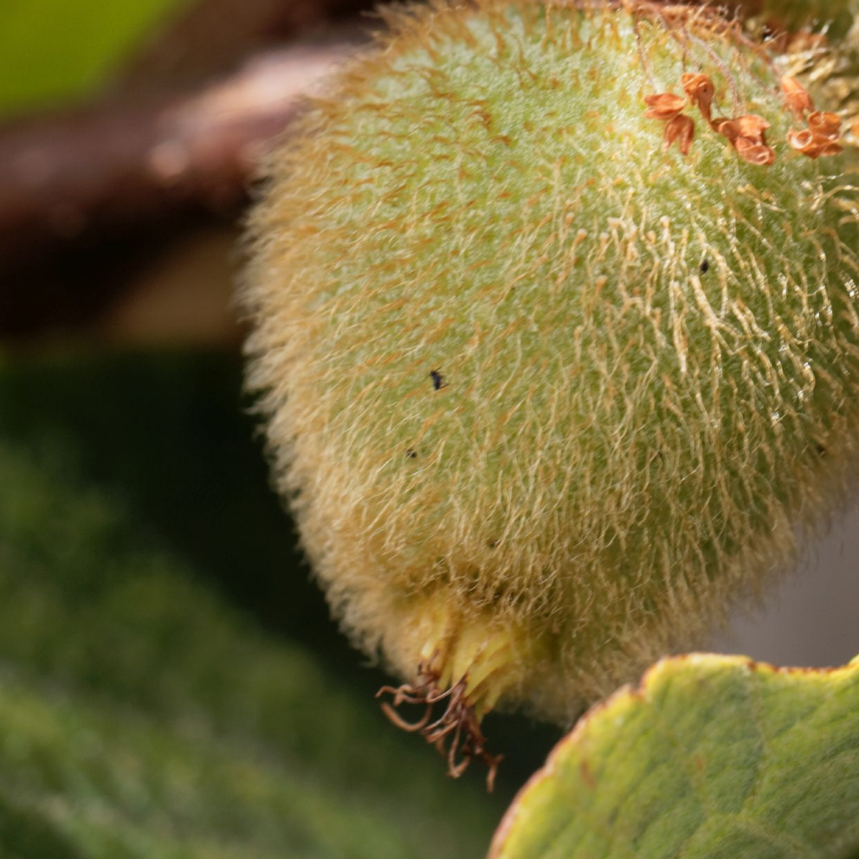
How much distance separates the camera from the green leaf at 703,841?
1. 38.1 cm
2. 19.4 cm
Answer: 2. 19.4 cm
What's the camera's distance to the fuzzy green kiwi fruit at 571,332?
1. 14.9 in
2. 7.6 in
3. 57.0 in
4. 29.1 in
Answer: 2. 7.6 in
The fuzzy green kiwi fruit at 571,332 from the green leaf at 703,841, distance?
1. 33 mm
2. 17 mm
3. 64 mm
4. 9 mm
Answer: 1. 33 mm
